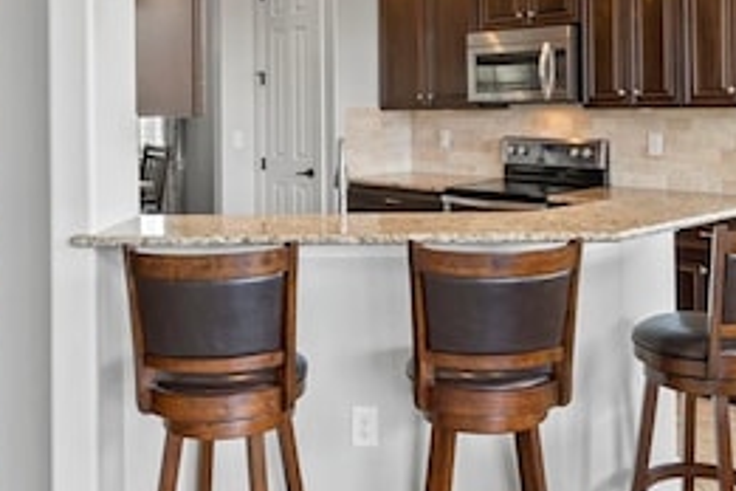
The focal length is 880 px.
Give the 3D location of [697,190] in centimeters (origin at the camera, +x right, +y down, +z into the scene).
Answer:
(177, -30, 466)

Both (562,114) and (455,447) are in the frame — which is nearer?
(455,447)

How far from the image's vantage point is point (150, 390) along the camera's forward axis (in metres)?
2.27

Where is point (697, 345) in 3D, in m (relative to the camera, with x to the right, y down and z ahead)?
(0.91, 0.27, 2.46)

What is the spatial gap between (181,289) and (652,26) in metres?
3.21

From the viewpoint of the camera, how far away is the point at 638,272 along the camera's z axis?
2922 millimetres

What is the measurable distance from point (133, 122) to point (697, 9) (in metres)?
2.95

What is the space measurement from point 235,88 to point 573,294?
4400mm

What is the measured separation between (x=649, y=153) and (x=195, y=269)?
3.41 meters

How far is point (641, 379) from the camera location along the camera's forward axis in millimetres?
3012

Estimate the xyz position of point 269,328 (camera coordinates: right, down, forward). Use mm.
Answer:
(-238, 193, 2226)

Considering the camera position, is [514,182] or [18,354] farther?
[514,182]

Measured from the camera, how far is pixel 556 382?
2.29 meters

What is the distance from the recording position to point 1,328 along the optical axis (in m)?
2.74

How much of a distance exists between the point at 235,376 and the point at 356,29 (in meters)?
4.07

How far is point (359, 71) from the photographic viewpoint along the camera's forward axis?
5939mm

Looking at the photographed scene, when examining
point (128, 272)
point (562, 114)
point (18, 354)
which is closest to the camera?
point (128, 272)

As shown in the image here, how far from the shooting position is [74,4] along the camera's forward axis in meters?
2.35

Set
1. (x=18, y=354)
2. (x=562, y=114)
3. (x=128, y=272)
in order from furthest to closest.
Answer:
1. (x=562, y=114)
2. (x=18, y=354)
3. (x=128, y=272)

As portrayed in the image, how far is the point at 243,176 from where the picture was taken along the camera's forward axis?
632cm

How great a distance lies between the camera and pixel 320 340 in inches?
105

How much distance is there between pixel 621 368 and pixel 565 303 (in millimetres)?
768
